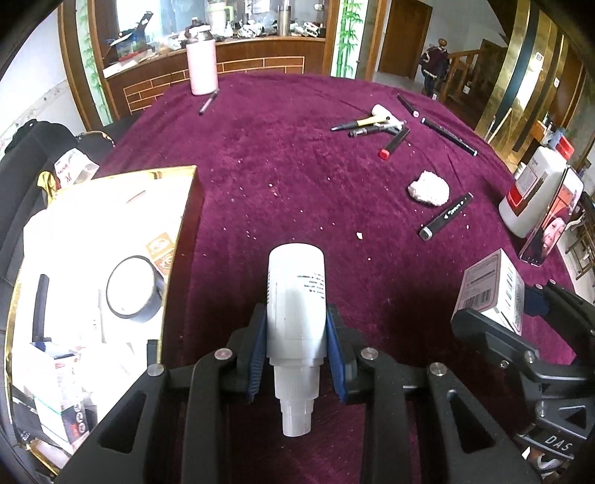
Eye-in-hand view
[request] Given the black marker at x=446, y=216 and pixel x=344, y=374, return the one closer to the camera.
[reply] pixel x=344, y=374
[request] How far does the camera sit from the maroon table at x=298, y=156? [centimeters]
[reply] 28.3
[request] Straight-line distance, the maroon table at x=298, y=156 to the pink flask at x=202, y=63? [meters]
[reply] 0.372
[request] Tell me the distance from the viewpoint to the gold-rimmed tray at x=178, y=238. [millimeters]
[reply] 155
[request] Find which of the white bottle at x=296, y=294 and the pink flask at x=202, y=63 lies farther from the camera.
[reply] pink flask
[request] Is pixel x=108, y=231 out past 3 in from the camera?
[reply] yes
